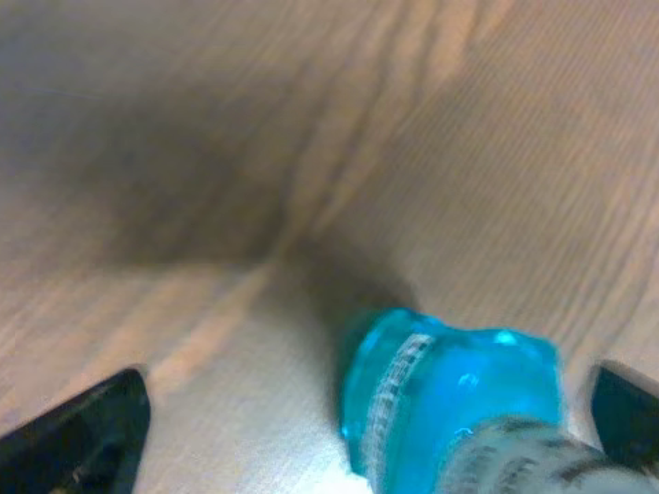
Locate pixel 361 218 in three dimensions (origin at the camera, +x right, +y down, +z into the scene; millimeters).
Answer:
(18, -15, 244)

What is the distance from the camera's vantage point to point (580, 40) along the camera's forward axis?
27.0 centimetres

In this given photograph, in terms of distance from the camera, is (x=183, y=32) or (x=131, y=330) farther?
(x=183, y=32)

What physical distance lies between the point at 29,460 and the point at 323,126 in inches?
8.40

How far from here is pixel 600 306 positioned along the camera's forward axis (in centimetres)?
24.2

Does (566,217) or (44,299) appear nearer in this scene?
(44,299)

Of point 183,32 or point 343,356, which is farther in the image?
point 183,32

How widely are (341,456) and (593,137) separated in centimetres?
23.4

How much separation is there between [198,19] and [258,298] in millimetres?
163

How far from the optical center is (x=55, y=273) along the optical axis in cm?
23.2

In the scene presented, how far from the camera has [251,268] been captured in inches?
9.32

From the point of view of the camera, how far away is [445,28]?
267 mm

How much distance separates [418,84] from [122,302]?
20.1cm

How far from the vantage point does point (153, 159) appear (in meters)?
0.244

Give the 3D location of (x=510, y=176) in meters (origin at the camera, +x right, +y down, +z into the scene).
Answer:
(0.106, -0.041, 0.252)

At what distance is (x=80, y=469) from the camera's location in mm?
70

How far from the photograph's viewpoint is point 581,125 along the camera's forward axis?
260 millimetres

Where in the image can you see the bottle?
(449,398)
